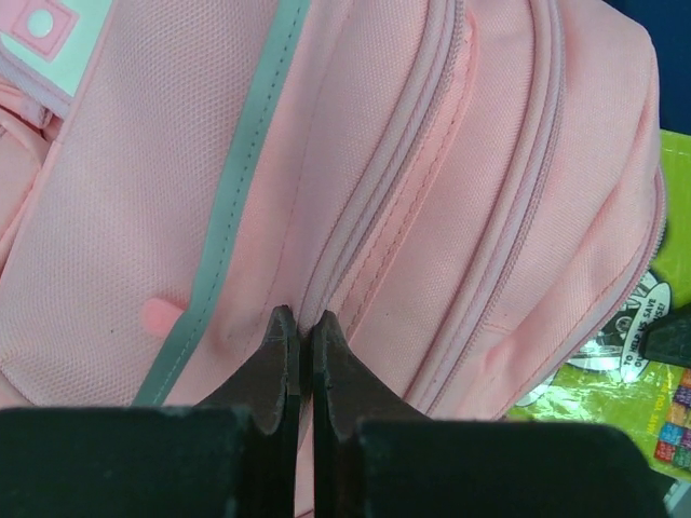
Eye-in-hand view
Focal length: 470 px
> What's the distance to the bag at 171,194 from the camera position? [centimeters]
Its depth is about 15.7 centimeters.
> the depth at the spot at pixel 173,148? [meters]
Roughly 0.156 meters.
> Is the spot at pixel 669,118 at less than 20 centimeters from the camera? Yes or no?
no
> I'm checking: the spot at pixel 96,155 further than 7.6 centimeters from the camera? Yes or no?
yes
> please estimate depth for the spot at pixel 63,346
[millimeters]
Its depth is about 156 millimeters.
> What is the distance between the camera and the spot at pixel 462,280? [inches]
Close to 6.1 inches.
